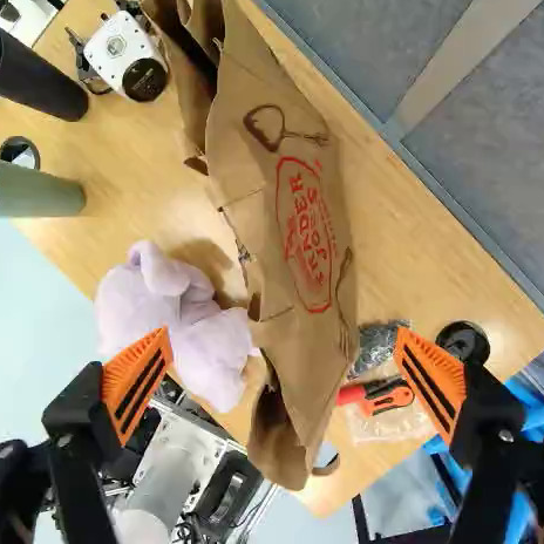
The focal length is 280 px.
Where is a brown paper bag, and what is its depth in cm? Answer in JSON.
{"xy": [271, 150], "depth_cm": 27.3}
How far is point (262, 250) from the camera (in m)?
0.207
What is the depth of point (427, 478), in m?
1.382
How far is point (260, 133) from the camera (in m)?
0.255
